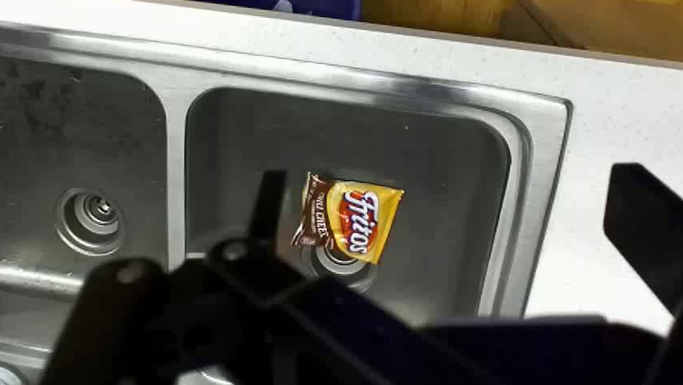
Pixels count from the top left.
**Question:** Edge to edge, how wide is the packet seen at (348, 207)? Report lengths in inches. Digits only.
**Answer:** 4.9

**Question:** Can you tell how far the packet seen at (348, 207) is from the camera? Report lengths in inches. Digits only.
**Answer:** 31.8

